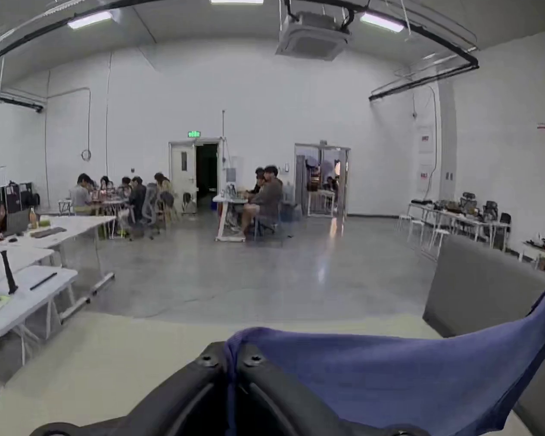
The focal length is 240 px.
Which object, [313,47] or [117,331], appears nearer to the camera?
[117,331]

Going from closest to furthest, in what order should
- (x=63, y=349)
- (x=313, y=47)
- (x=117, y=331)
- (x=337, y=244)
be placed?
(x=63, y=349), (x=117, y=331), (x=313, y=47), (x=337, y=244)

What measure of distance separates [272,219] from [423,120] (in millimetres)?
6387

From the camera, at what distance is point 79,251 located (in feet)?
10.21

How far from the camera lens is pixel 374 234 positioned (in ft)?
18.18

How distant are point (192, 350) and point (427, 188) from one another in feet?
26.36

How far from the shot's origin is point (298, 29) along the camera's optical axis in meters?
2.83

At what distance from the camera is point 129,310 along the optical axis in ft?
5.98

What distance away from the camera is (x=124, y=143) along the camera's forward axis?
5.92 m

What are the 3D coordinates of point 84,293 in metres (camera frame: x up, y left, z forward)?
(-0.765, 1.904, 1.914)

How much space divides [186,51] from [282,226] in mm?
5641

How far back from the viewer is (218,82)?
610.4 centimetres

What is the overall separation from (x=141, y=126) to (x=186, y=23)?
10.386 ft

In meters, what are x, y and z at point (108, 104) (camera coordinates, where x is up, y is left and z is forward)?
(3.493, 4.597, 5.599)

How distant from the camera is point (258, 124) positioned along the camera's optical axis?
6.51 metres

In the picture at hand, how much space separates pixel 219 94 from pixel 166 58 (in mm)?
2022

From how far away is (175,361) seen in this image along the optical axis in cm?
80.8

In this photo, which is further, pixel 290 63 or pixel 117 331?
pixel 290 63

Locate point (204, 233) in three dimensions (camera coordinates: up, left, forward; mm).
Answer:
(-301, 1354, 4757)

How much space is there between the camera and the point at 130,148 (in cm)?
598.6

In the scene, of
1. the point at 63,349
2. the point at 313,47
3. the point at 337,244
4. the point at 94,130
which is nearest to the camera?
the point at 63,349

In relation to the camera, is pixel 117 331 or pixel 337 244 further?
pixel 337 244

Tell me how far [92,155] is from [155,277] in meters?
5.64
